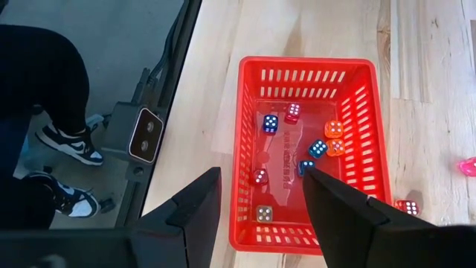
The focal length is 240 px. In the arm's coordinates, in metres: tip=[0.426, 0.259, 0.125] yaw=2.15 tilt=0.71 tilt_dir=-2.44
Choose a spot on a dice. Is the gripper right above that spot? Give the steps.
Dice: at (317, 148)
Going straight down, the gripper lands at: (267, 198)
Offset right in the image ~ 0.048 m
Offset up in the image ~ 0.044 m
Image right, in the arm's axes = (cos(yaw), sin(yaw)) = (cos(2.15), sin(2.15)) = (-0.547, 0.837)
Image up, in the arm's axes = (-sin(yaw), cos(yaw)) = (-0.837, -0.547)
Move = offset right * image right + offset up * image up = 0.048 * (-0.547, 0.837) + 0.044 * (-0.837, -0.547) = (-0.063, 0.016) m
New position = tip + move = (0.426, 0.259) + (-0.063, 0.016) = (0.363, 0.275) m
Length of the move = sqrt((-0.063)**2 + 0.016**2) = 0.065 m
Lined up (within 0.02 m)? 0.065 >= 0.02, so no
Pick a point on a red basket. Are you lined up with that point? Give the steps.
Red basket: at (329, 84)
Going straight down, the gripper lands at: (267, 198)
Offset right in the image ~ 0.062 m
Offset up in the image ~ 0.102 m
Image right, in the arm's axes = (cos(yaw), sin(yaw)) = (cos(2.15), sin(2.15)) = (-0.547, 0.837)
Image up, in the arm's axes = (-sin(yaw), cos(yaw)) = (-0.837, -0.547)
Move = offset right * image right + offset up * image up = 0.062 * (-0.547, 0.837) + 0.102 * (-0.837, -0.547) = (-0.119, -0.004) m
New position = tip + move = (0.426, 0.259) + (-0.119, -0.004) = (0.307, 0.255) m
Length of the move = sqrt((-0.119)**2 + (-0.004)**2) = 0.119 m
Lined up (within 0.02 m)? 0.119 >= 0.02, so no
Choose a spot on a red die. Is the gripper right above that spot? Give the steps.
Red die: at (407, 205)
Going straight down, the gripper lands at: (267, 198)
Offset right in the image ~ 0.123 m
Offset up in the image ~ -0.008 m
Image right, in the arm's axes = (cos(yaw), sin(yaw)) = (cos(2.15), sin(2.15)) = (-0.547, 0.837)
Image up, in the arm's axes = (-sin(yaw), cos(yaw)) = (-0.837, -0.547)
Move = offset right * image right + offset up * image up = 0.123 * (-0.547, 0.837) + (-0.008) * (-0.837, -0.547) = (-0.061, 0.107) m
New position = tip + move = (0.426, 0.259) + (-0.061, 0.107) = (0.365, 0.366) m
Length of the move = sqrt((-0.061)**2 + 0.107**2) = 0.123 m
Lined up (within 0.02 m)? 0.123 >= 0.02, so no
